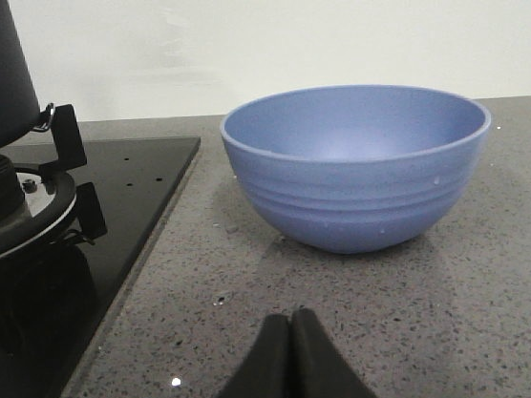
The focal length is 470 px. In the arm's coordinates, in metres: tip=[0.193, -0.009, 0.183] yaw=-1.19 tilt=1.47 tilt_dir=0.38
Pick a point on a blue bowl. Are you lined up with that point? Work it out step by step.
Blue bowl: pixel (356, 167)
Going straight down, the gripper lands: below the picture
Gap right in the picture ≈ 0.030 m
Gap up in the picture ≈ 0.099 m
Picture right, in the arm's axes = (cos(yaw), sin(yaw)) = (cos(-1.19), sin(-1.19)) = (0.372, -0.928)
Picture up, in the arm's axes = (-sin(yaw), cos(yaw)) = (0.928, 0.372)
Move = gap right · picture right + gap up · picture up = 0.030 · (0.372, -0.928) + 0.099 · (0.928, 0.372) = (0.103, 0.009) m
Target = tip + move = (0.193, -0.009) + (0.103, 0.009) = (0.296, 0.000) m
Distance to move = √(0.103² + 0.009²) = 0.103 m
Lined up (within 0.02 m)? 0.103 ≥ 0.02, so no
